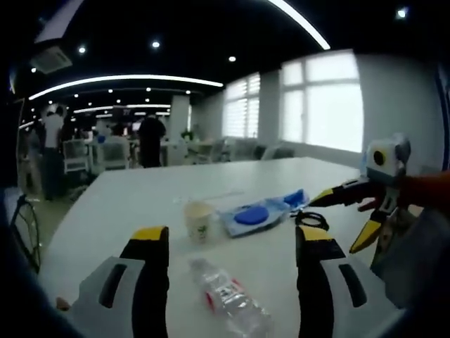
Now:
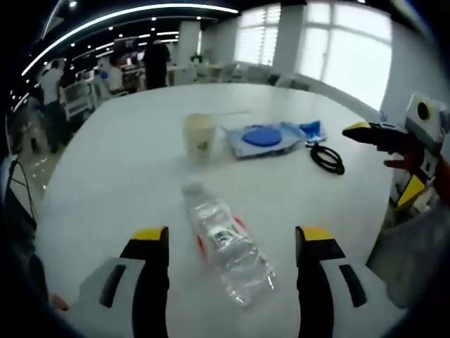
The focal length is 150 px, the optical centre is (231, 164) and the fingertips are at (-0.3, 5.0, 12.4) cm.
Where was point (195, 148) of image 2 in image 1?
[195, 231]
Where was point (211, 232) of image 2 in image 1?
[216, 290]
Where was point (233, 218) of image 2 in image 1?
[231, 280]
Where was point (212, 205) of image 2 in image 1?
[215, 272]
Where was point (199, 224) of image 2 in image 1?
[206, 285]
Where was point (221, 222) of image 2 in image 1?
[223, 283]
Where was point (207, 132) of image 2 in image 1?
[205, 218]
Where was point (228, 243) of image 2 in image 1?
[229, 297]
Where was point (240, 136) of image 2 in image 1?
[232, 217]
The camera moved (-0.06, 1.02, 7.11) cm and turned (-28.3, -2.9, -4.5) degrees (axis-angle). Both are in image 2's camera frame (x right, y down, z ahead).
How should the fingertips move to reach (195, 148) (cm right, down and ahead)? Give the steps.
Same point in image 1: (195, 231)
Lens distortion: too large to triangulate
Estimated depth ≈ 26.0 cm
Right of the camera ≈ -6.4 cm
Down from the camera ≈ -2.9 cm
From the fingertips = (right, down, depth) - fingertips = (-6.4, -2.9, 26.0) - (-0.3, 5.0, 12.4) = (-6.1, -7.9, 13.6) cm
Is that point where the fingertips would close? no
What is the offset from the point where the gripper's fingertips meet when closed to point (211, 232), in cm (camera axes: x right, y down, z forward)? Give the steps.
Same point in image 1: (216, 290)
Lens distortion: too large to triangulate
Estimated depth ≈ 13.1 cm
Right of the camera ≈ -1.8 cm
Down from the camera ≈ 6.4 cm
From the fingertips = (right, down, depth) - fingertips = (-1.8, 6.4, 13.1) - (-0.3, 5.0, 12.4) = (-1.5, 1.4, 0.7) cm
Is that point where the fingertips would close? maybe
